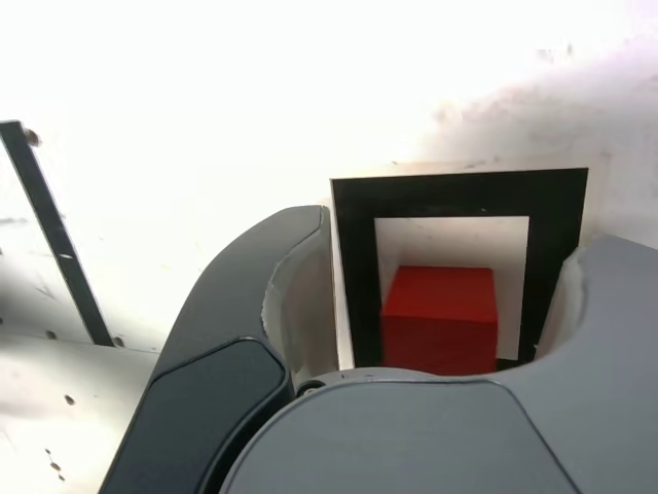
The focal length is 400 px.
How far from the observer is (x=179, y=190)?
20.2 cm

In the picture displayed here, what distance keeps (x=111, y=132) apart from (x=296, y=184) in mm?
100

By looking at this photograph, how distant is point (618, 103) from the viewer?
133 mm

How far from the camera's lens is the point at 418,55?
0.476 ft

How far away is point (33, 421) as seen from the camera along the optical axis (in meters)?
0.356

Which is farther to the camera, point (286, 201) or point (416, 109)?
point (286, 201)

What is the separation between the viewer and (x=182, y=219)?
0.686 ft

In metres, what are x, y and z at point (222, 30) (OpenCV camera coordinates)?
(-0.042, -0.088, 0.162)

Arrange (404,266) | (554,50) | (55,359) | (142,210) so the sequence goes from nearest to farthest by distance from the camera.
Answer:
1. (554,50)
2. (404,266)
3. (142,210)
4. (55,359)

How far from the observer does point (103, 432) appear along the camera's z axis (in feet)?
1.075

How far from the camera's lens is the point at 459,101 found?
0.483ft

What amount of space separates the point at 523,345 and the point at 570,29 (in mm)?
126

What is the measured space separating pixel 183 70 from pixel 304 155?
65 millimetres

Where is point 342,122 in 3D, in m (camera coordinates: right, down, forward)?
(0.007, -0.051, 0.163)

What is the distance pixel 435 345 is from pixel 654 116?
0.348ft

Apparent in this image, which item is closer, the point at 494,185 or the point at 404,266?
the point at 494,185

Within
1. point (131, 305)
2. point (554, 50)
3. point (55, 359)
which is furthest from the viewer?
point (55, 359)

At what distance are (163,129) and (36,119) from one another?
8.1 centimetres

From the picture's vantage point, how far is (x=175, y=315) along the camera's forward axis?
241 mm

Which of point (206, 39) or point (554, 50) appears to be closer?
point (554, 50)

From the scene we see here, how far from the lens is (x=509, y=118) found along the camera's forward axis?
0.145 metres

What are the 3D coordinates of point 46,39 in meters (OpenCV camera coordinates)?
(-0.132, -0.099, 0.189)

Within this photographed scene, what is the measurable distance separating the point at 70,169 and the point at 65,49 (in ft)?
0.200
